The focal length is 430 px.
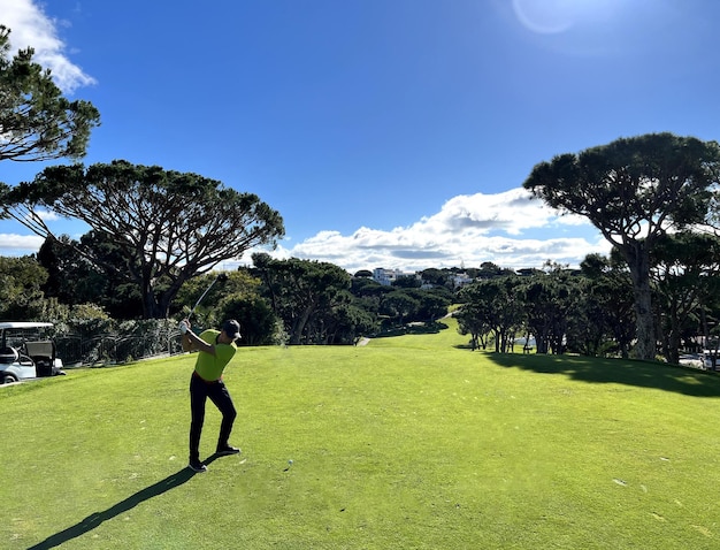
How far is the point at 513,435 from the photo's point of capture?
7.38m

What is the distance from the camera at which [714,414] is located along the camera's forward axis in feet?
30.2

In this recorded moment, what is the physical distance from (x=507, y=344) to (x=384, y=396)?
2196 inches

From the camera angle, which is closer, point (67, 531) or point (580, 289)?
point (67, 531)

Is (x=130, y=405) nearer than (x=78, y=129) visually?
Yes

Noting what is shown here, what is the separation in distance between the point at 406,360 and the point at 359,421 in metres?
7.30

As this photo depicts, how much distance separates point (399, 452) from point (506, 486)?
170cm

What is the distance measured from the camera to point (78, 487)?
552cm

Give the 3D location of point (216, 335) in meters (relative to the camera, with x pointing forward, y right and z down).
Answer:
(6.70, -2.21, 0.93)

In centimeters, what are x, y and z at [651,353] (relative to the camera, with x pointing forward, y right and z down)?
(2706, 1821, 492)

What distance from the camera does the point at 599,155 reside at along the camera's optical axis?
27.1 m

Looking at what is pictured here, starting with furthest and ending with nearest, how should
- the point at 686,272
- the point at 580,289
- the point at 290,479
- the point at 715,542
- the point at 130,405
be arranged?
1. the point at 580,289
2. the point at 686,272
3. the point at 130,405
4. the point at 290,479
5. the point at 715,542

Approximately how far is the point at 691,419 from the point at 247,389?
9.69 metres

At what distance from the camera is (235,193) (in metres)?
36.8

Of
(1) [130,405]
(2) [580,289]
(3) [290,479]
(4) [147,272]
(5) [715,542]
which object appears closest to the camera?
(5) [715,542]

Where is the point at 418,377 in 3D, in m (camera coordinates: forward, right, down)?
(12.19, 1.63, 2.90)

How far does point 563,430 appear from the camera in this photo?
301 inches

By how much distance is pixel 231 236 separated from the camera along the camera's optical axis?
39938 millimetres

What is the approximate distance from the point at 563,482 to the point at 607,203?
27.8 meters

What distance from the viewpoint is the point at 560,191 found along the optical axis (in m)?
29.7

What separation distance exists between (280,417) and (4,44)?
1735 cm

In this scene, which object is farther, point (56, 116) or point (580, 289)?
point (580, 289)

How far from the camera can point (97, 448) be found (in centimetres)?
691
